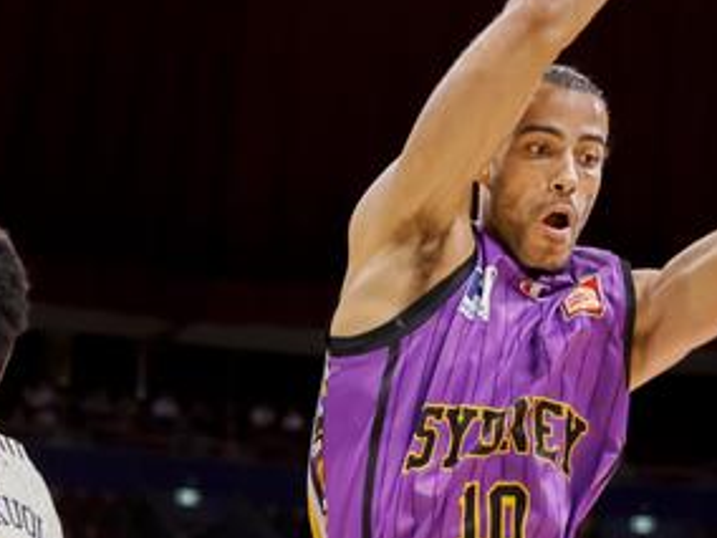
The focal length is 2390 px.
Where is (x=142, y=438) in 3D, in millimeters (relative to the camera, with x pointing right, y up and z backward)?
(-2612, -2047, -28951)

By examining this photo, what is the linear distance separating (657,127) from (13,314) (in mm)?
25228

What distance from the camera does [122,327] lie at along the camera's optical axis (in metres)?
29.9

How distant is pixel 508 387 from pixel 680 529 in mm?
26175

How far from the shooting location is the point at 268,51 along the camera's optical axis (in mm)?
27538

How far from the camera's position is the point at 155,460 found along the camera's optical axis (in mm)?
28747

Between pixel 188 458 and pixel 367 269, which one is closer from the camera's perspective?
pixel 367 269

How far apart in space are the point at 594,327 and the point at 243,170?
929 inches

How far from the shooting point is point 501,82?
4.29 m

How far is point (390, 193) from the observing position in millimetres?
4456

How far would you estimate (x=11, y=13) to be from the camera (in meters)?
26.6

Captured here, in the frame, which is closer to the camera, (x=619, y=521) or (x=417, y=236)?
(x=417, y=236)

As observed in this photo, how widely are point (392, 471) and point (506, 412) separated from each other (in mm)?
244

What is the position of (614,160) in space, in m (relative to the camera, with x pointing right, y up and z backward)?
(3.06, 1.30, -28.52)

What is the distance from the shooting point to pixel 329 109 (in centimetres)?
2797

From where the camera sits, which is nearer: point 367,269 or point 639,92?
point 367,269

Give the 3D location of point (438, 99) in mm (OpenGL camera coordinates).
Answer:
(144, 307, -4330)

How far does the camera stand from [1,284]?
11.6 ft

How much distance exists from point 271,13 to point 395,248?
75.8 feet

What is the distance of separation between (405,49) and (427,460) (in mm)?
23466

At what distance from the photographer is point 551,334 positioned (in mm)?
4626
